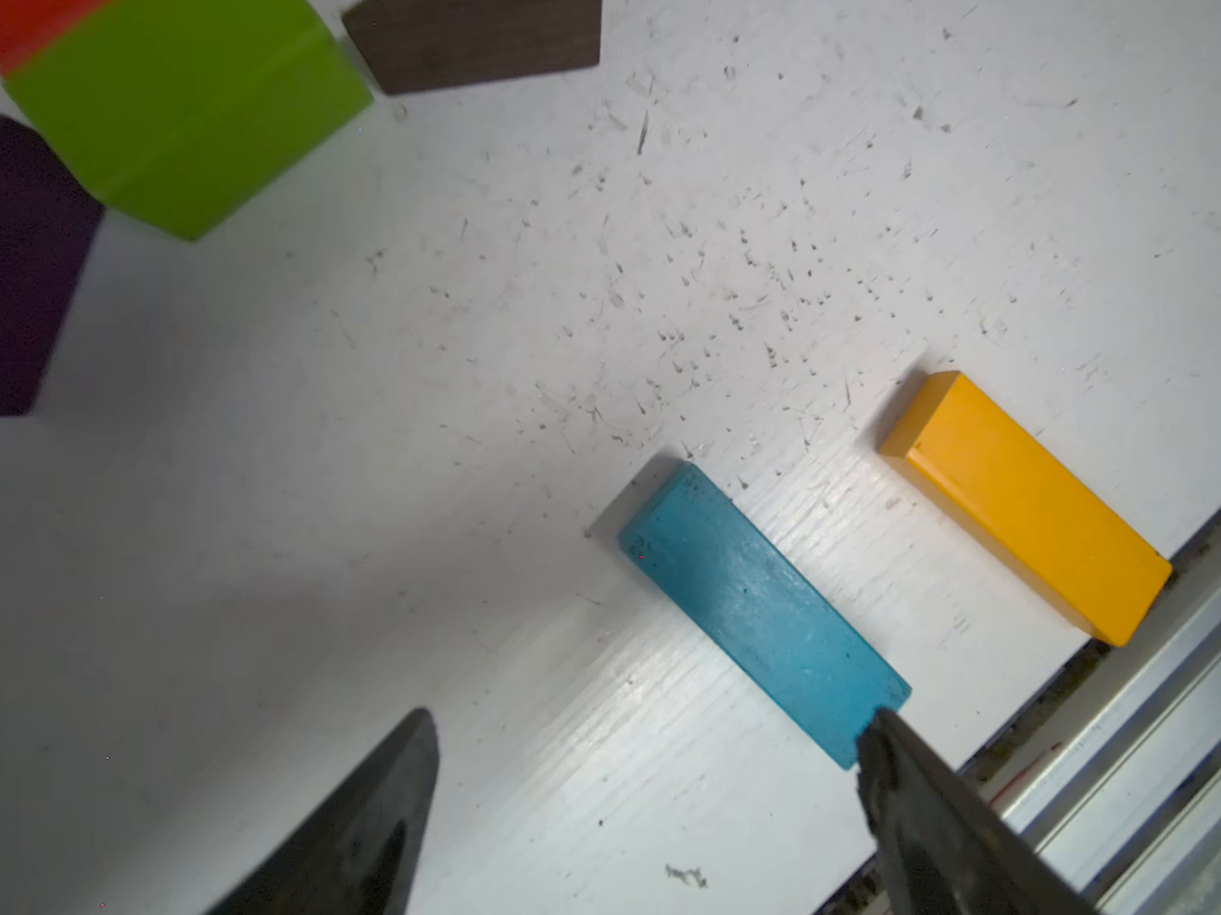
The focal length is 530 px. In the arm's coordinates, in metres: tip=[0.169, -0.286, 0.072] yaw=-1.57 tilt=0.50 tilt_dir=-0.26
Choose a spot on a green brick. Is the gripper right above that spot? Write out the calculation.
Green brick: pixel (201, 81)
Going straight down, the gripper lands at: (617, 617)
Error right in the image ≈ -0.093 m
Error up in the image ≈ 0.121 m
Image right, in the arm's axes = (cos(yaw), sin(yaw)) = (cos(-1.57), sin(-1.57)) = (0.001, -1.000)
Image up, in the arm's axes = (-sin(yaw), cos(yaw)) = (1.000, 0.001)
Move = error right × image right + error up × image up = -0.093 × (0.001, -1.000) + 0.121 × (1.000, 0.001) = (0.121, 0.093) m
New position = tip + move = (0.169, -0.286) + (0.121, 0.093) = (0.290, -0.193) m
Length of the move = √(0.121² + 0.093²) = 0.153 m
Lined up (within 0.02 m)? 0.153 ≥ 0.02, so no
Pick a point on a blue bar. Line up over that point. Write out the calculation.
Blue bar: pixel (693, 543)
Going straight down, the gripper lands at: (617, 617)
Error right in the image ≈ 0.019 m
Error up in the image ≈ 0.023 m
Image right, in the arm's axes = (cos(yaw), sin(yaw)) = (cos(-1.57), sin(-1.57)) = (0.001, -1.000)
Image up, in the arm's axes = (-sin(yaw), cos(yaw)) = (1.000, 0.001)
Move = error right × image right + error up × image up = 0.019 × (0.001, -1.000) + 0.023 × (1.000, 0.001) = (0.023, -0.019) m
New position = tip + move = (0.169, -0.286) + (0.023, -0.019) = (0.192, -0.305) m
Length of the move = √(0.023² + (-0.019)²) = 0.030 m
Lined up to begin with (within 0.02 m)? 0.030 ≥ 0.02, so no
